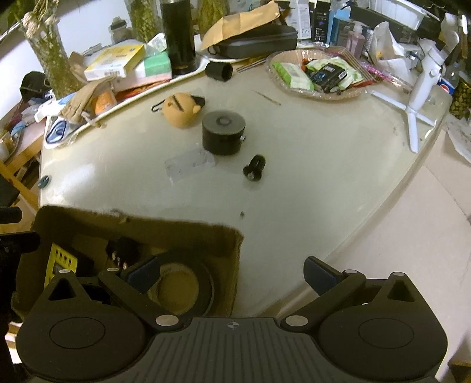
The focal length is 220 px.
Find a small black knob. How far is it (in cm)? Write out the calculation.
Location: (255, 169)
Endpoints: (247, 178), (265, 159)
Span in the image = √((265 − 247)² + (178 − 159)²) = 26 px
Physical span ≈ 3.5 cm
Distance from the camera = focal length × physical span / span in the image = 220 × 3.5 / 26 = 29.6 cm
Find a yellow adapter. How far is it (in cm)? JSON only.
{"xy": [60, 262], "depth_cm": 17.7}
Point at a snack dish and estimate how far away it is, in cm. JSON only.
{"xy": [318, 77], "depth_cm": 36.8}
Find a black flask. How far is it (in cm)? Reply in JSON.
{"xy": [178, 35], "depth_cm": 36.3}
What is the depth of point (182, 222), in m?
0.174
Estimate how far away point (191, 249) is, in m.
0.215
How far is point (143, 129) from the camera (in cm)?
35.4
